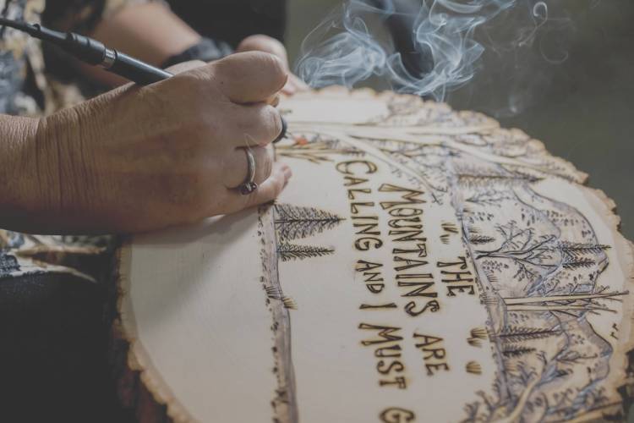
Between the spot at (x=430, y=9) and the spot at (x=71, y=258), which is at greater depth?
The spot at (x=430, y=9).

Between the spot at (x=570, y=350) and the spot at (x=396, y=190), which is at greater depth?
The spot at (x=396, y=190).

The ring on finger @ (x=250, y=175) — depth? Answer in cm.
Around 45.1 cm.

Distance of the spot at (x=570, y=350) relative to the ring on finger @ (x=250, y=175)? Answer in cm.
Around 15.8 cm.

